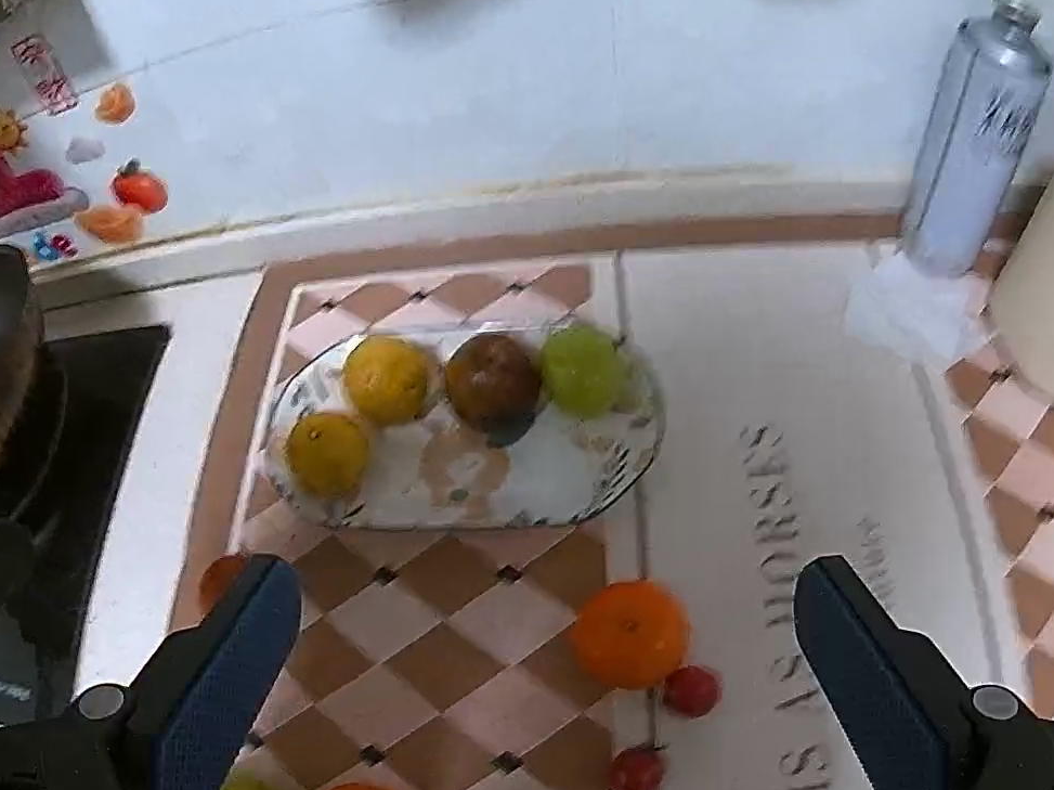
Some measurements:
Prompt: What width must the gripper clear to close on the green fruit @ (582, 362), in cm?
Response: 5.2 centimeters

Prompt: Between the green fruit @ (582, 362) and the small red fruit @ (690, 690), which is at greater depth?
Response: The green fruit

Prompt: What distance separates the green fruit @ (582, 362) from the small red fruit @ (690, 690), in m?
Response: 0.214 meters

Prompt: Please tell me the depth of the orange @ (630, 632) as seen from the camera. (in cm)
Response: 34.0 centimeters

